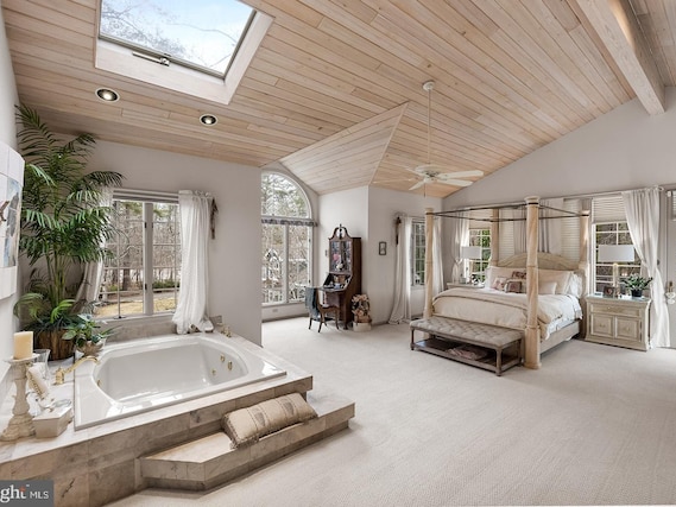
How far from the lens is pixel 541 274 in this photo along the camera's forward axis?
5528 mm

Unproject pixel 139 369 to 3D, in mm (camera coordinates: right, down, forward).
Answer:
(-1980, 1168, 3513)

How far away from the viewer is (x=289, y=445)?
2.40m

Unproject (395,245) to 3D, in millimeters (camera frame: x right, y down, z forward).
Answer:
(1120, -160, 6607)

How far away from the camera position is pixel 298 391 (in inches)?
111

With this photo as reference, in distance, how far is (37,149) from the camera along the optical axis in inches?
132

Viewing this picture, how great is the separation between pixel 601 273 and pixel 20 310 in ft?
24.4

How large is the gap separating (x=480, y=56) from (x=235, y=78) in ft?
7.94

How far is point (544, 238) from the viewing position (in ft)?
19.3

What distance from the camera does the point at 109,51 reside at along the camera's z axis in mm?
2769

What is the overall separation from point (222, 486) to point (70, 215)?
2.85 meters

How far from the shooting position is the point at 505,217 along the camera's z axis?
642 centimetres

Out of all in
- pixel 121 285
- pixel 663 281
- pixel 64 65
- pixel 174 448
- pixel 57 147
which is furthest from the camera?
pixel 663 281

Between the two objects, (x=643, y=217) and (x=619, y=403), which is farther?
(x=643, y=217)

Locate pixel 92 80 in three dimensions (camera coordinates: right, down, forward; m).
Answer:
(-1.97, -1.39, 2.84)

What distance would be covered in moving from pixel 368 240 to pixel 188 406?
14.2ft

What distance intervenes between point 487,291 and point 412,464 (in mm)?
3861

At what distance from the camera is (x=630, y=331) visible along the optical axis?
15.4 ft

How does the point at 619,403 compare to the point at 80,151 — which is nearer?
the point at 619,403

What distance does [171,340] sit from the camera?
3.86 meters

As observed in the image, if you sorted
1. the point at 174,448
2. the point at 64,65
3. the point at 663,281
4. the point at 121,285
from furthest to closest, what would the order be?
the point at 663,281 → the point at 121,285 → the point at 64,65 → the point at 174,448

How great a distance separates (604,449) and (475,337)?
1716 mm

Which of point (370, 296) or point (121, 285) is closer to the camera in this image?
point (121, 285)
